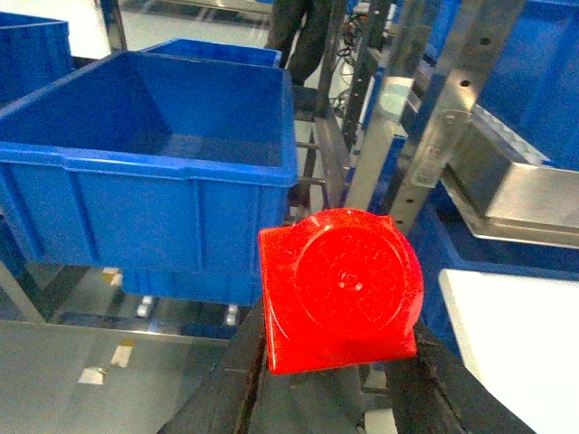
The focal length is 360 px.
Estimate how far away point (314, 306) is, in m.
0.070
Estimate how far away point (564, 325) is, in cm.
46.2
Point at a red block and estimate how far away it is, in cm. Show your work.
Pixel: (340, 271)
Edge pixels: (263, 295), (422, 282)
Size in pixels = sqrt((422 - 263)**2 + (295 - 282)**2) = 160 px
True size ~ 3.2 cm
Depth = focal length * true size / size in pixels = 360 * 3.2 / 160 = 7.2 cm
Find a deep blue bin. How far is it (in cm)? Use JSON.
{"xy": [190, 49], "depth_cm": 107.2}
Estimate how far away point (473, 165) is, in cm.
49.3
